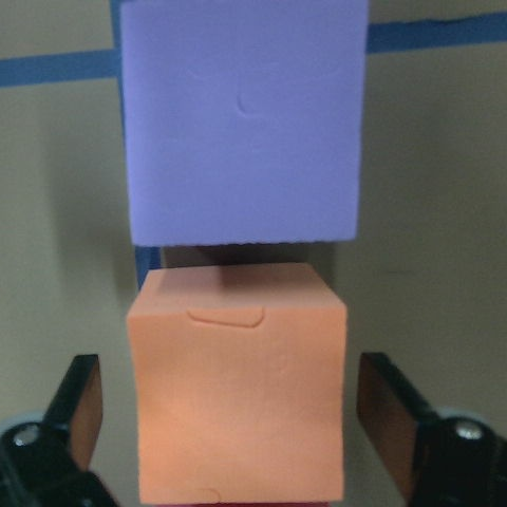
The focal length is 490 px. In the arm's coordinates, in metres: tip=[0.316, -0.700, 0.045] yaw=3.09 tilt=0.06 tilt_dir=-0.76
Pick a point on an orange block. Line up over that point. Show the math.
Orange block: pixel (239, 345)
Spot straight below the gripper: (230, 371)
Offset right in the picture: about 0.003 m
Offset up in the picture: about 0.015 m
Picture right, in the arm's axes = (cos(yaw), sin(yaw)) = (cos(3.09), sin(3.09)) = (-0.999, 0.052)
Picture up, in the arm's axes = (-sin(yaw), cos(yaw)) = (-0.052, -0.999)
Move = offset right * picture right + offset up * picture up = 0.003 * (-0.999, 0.052) + 0.015 * (-0.052, -0.999) = (-0.004, -0.015) m
Target = tip + move = (0.316, -0.700) + (-0.004, -0.015) = (0.312, -0.715) m
Distance to move = sqrt((-0.004)^2 + (-0.015)^2) = 0.016 m
Lined up already (within 0.02 m)? 0.016 < 0.02, so yes
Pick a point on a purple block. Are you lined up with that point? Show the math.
Purple block: pixel (243, 89)
Spot straight below the gripper: (230, 371)
Offset right in the picture: about 0.004 m
Offset up in the picture: about 0.084 m
Picture right, in the arm's axes = (cos(yaw), sin(yaw)) = (cos(3.09), sin(3.09)) = (-0.999, 0.052)
Picture up, in the arm's axes = (-sin(yaw), cos(yaw)) = (-0.052, -0.999)
Move = offset right * picture right + offset up * picture up = 0.004 * (-0.999, 0.052) + 0.084 * (-0.052, -0.999) = (-0.008, -0.084) m
Target = tip + move = (0.316, -0.700) + (-0.008, -0.084) = (0.308, -0.784) m
Distance to move = sqrt((-0.008)^2 + (-0.084)^2) = 0.084 m
Lined up (within 0.02 m)? 0.084 >= 0.02, so no
